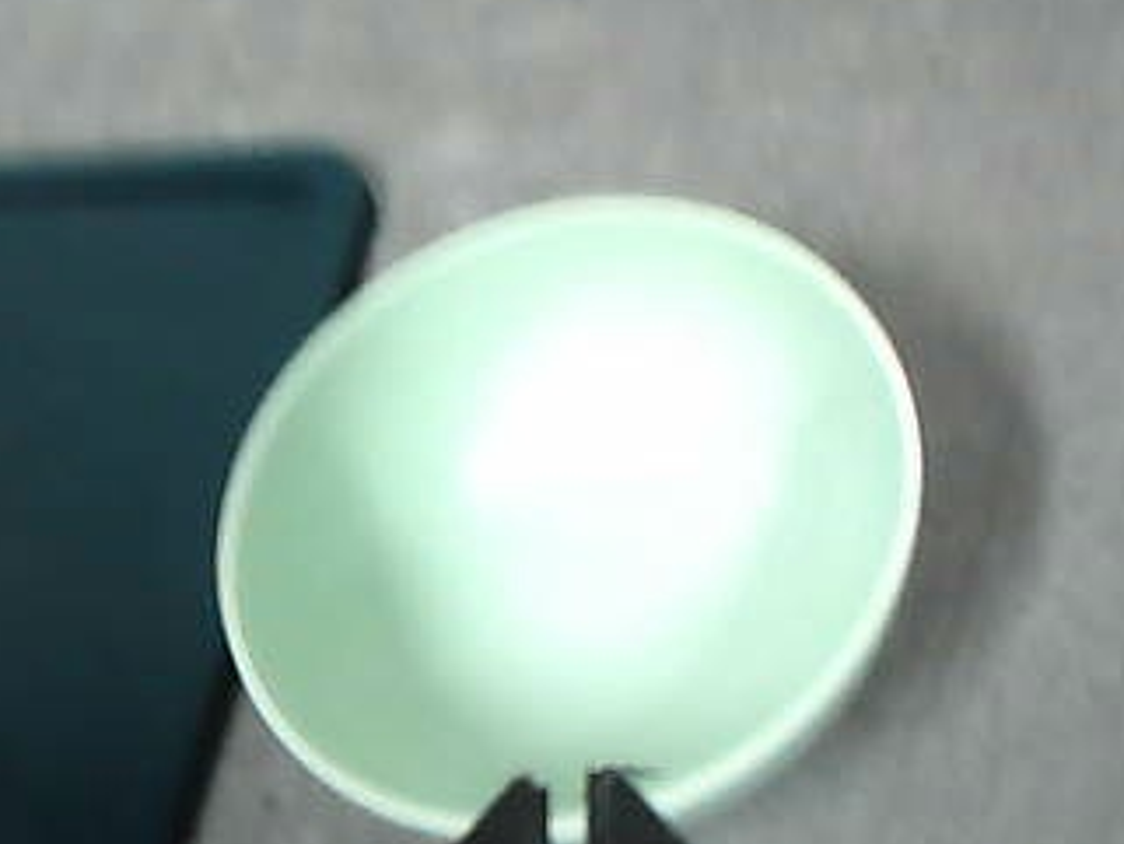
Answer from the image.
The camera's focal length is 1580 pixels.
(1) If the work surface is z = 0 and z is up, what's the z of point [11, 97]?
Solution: Its height is 0.000 meters.
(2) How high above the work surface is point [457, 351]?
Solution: It's 0.026 meters up.
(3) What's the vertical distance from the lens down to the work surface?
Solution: The camera is at 0.303 meters.
